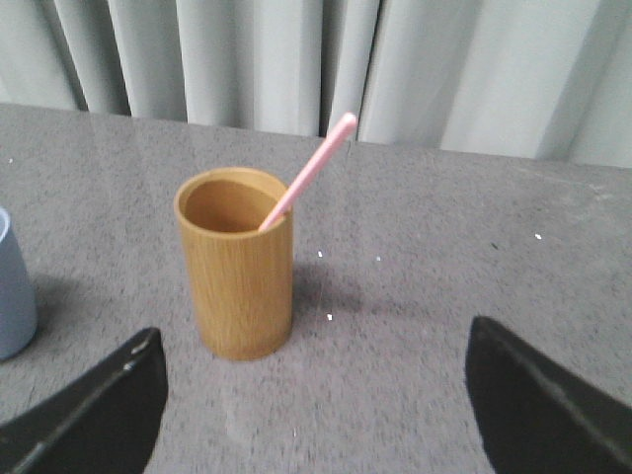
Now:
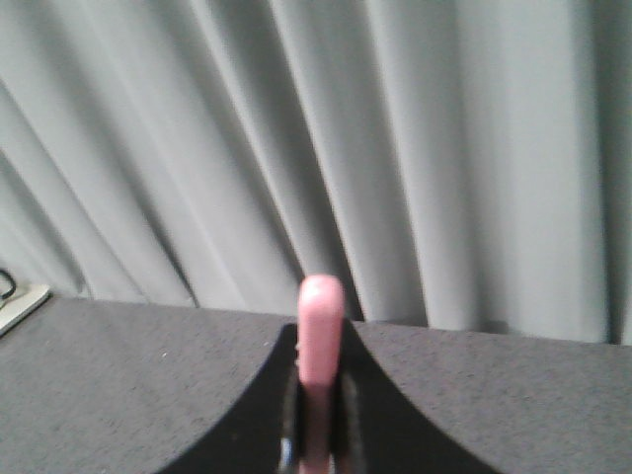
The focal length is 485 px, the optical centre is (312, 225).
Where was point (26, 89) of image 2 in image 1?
out of view
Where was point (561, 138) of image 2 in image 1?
out of view
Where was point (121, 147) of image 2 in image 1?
out of view
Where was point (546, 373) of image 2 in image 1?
[269, 151]
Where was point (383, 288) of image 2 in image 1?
[151, 85]
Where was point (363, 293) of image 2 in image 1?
[132, 88]
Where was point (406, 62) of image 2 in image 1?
out of view
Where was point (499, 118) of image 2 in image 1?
out of view
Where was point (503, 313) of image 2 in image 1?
[250, 117]
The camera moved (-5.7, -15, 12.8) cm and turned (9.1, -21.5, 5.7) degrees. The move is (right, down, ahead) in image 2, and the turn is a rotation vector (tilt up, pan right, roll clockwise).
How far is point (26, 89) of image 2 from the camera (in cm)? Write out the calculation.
Match in image 1: out of view, so can't triangulate
Estimated depth: about 59.5 cm
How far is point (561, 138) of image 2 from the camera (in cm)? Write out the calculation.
Match in image 1: out of view, so can't triangulate
Estimated depth: about 41.4 cm
